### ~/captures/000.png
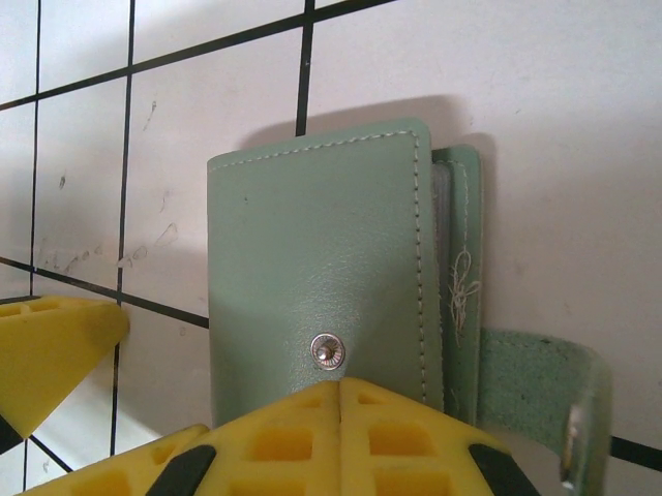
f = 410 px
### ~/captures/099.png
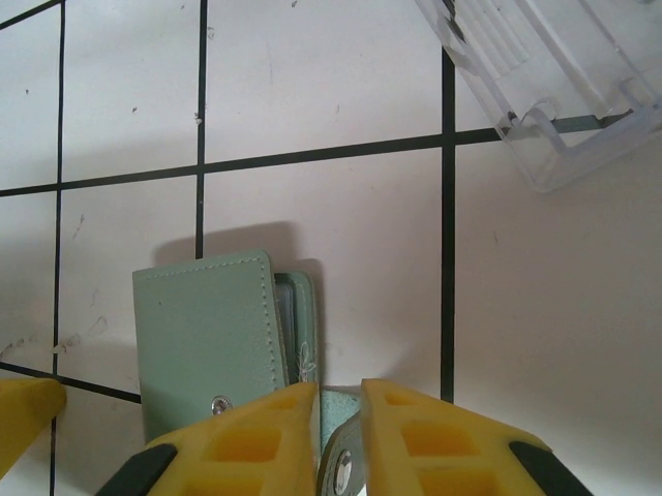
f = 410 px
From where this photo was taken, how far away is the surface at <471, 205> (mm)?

119

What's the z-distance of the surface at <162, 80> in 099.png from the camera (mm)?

179

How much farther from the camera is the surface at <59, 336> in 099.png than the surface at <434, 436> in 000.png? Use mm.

144

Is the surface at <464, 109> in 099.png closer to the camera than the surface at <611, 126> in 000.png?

Nope.

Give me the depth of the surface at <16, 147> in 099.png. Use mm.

233

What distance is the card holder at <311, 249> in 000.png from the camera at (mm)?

98

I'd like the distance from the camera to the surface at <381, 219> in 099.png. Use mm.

132

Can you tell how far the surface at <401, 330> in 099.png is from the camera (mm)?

128

